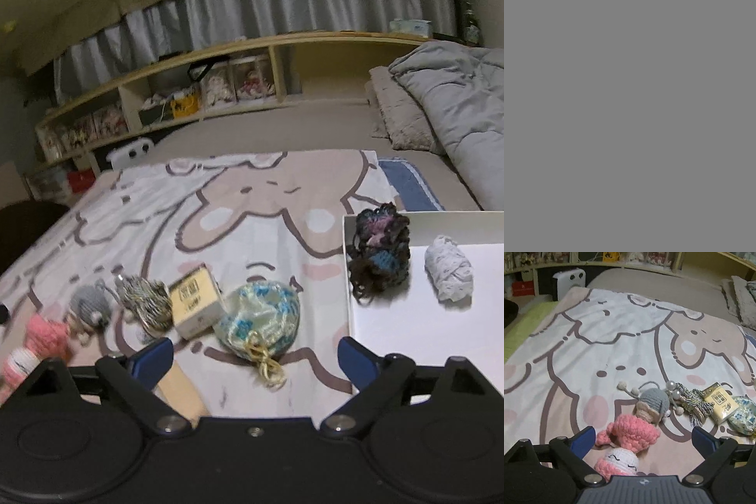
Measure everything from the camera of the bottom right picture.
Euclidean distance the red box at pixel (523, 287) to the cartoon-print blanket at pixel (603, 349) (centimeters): 128.0
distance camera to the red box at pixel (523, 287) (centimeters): 106.7
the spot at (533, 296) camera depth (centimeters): 110.2
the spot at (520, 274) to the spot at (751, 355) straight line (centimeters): 160.6
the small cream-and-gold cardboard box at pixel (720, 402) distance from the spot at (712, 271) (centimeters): 126.8
